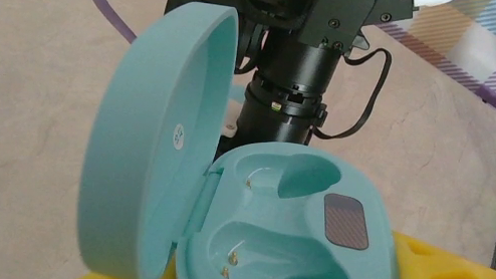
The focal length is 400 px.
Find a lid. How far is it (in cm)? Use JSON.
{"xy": [159, 119], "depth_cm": 5.0}
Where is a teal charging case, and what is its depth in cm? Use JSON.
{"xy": [275, 230], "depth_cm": 7.3}
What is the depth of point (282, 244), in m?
0.07
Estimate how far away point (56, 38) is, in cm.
44.8
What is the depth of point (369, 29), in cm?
71.1
